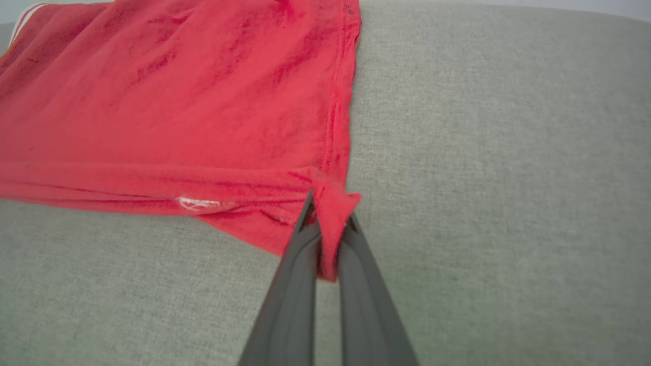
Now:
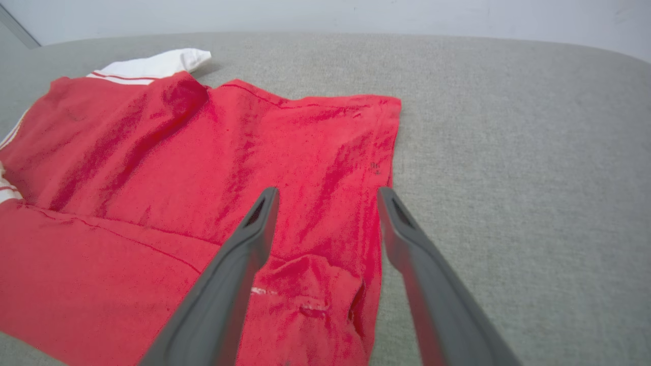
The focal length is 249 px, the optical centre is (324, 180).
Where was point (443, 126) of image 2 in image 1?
[427, 150]
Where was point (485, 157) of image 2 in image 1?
[480, 200]
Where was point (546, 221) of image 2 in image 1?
[551, 297]
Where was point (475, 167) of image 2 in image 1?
[465, 215]
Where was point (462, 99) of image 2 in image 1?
[455, 106]
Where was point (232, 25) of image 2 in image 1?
out of view
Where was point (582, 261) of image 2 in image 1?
[588, 353]
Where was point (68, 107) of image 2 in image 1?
out of view
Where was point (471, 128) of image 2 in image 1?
[464, 153]
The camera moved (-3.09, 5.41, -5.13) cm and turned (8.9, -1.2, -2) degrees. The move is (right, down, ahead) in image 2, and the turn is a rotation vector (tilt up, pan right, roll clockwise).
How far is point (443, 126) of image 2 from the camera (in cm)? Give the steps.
Match in image 1: (427, 150)
Lens distortion: small
Corrected for the turn = (427, 150) rotated by (-8.9, 1.2, 2) degrees = (433, 192)
Disparity in y = 192 - 126 = 66 px
Pixels from centre = 192 - 180 = 12 px
Depth = (focal length * move down - pixels from centre * move ahead) / disparity = (249 * 5.41 - 12 * (-5.13)) / 66 = (1347.09 - (-61.56)) / 66 = 1408.65 / 66 = 21.3 cm
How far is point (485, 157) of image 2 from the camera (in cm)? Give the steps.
Match in image 1: (480, 200)
Lens distortion: small
Corrected for the turn = (480, 200) rotated by (-8.9, 1.2, 2) degrees = (490, 246)
Disparity in y = 246 - 157 = 89 px
Pixels from centre = 246 - 180 = 66 px
Depth = (focal length * move down - pixels from centre * move ahead) / disparity = (249 * 5.41 - 66 * (-5.13)) / 89 = (1347.09 - (-338.58)) / 89 = 1685.67 / 89 = 18.9 cm
